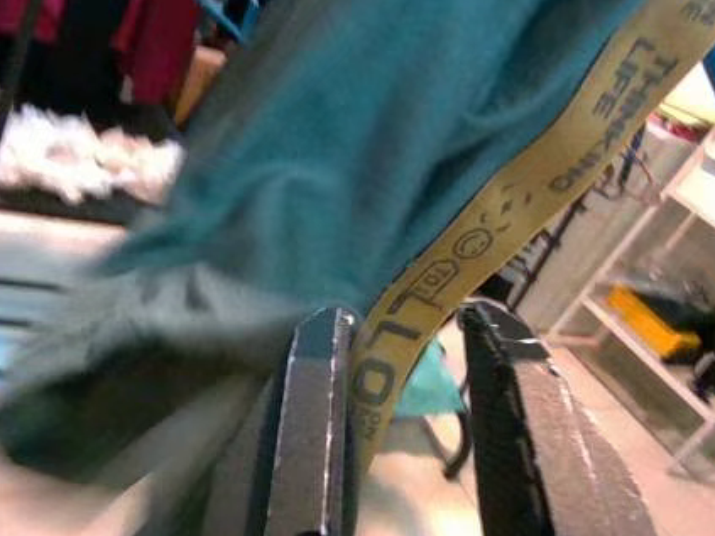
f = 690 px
I want to know how far the spot at x=565, y=415 is from the camera.
1: 13.4 cm
2: 39.4 cm
3: 7.8 cm
4: 23.0 cm
Answer: 3
How far away from the viewer does the spot at x=558, y=504 sit?
1: 4.1 cm
2: 6.8 cm
Answer: 2
Find the distance between the spot at x=479, y=335 and the camera.
1: 9.6 cm
2: 14.9 cm
Answer: 1
Based on this photo, what's the distance between the spot at x=565, y=415 and the spot at x=497, y=381 (centimeters)?
Answer: 1.0 cm
Checking: how far is the spot at x=529, y=479 from my camera right now?
1: 10.3 cm
2: 7.1 cm
Answer: 2
